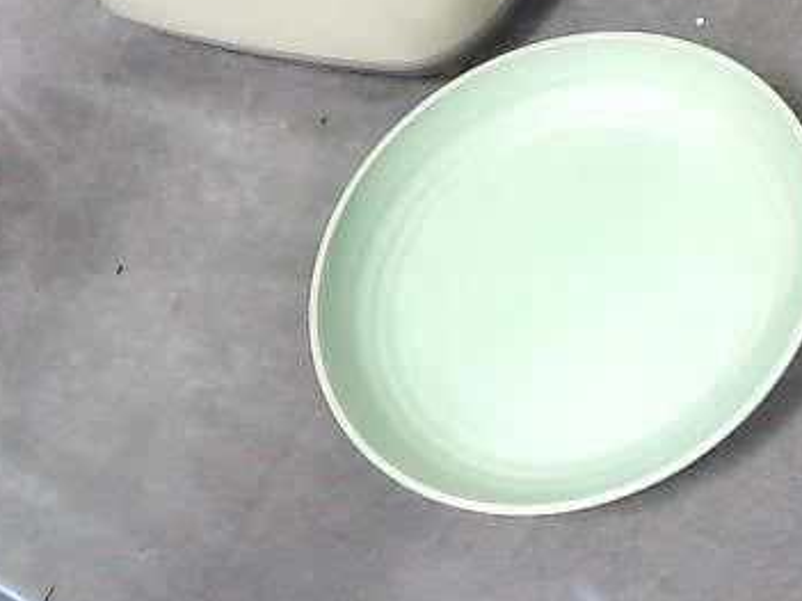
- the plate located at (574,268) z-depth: 39 centimetres
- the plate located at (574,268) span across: 20 centimetres
